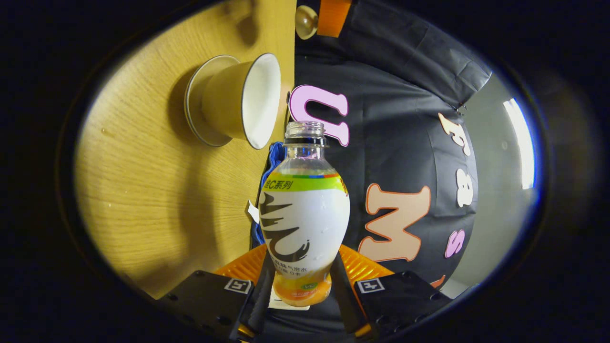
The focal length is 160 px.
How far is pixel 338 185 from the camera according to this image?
0.092 m

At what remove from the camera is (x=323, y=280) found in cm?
9.7

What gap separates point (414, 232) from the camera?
1.629 feet

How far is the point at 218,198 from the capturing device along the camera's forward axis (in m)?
0.174

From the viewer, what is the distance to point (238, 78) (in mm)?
66

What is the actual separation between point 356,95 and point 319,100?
232 mm

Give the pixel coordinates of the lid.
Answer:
(306, 21)

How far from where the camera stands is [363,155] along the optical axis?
23.96 inches

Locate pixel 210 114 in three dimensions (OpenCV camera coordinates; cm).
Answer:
(-6.7, -4.9, 8.6)

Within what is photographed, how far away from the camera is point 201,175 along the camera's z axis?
0.133 meters

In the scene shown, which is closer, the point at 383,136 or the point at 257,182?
the point at 257,182

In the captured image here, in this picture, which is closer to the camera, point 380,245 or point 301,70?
point 380,245

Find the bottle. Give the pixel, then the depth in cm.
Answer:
(305, 219), 7.9 cm

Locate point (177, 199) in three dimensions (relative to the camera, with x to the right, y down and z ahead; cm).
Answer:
(-10.7, 2.3, 9.5)

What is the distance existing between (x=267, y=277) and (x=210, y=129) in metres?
0.136

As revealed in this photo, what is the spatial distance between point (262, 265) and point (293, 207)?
59 millimetres

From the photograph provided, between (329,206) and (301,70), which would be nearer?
(329,206)

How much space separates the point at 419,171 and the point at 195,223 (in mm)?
787

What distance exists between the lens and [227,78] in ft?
0.227

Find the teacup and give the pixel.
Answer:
(243, 98)
